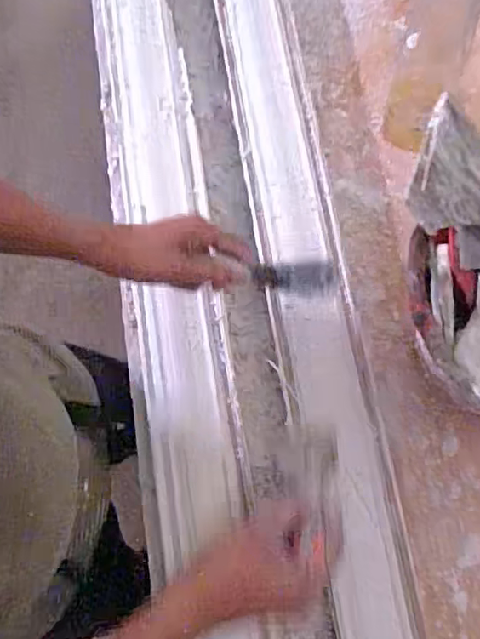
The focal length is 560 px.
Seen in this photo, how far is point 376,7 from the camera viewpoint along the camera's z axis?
0.826 metres

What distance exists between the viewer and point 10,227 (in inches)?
19.28

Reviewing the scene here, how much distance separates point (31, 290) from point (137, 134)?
0.802ft

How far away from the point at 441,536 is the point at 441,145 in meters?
0.405

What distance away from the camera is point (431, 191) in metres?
0.436

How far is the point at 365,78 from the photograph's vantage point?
788mm

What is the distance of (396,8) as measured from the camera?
2.669 feet

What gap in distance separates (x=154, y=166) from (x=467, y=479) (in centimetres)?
53.6

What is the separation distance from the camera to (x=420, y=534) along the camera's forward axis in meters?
0.591

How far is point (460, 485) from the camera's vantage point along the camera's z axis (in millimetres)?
605

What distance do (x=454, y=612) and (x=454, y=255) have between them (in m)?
0.374

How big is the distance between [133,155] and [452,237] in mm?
435

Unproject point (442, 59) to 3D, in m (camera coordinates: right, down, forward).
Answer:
(0.223, -0.279, 0.633)

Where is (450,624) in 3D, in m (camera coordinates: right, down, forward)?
(0.224, 0.325, 0.561)

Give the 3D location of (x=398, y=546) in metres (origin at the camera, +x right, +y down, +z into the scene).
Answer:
(0.171, 0.245, 0.575)

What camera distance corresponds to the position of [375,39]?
803 mm

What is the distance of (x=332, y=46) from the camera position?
81.7cm
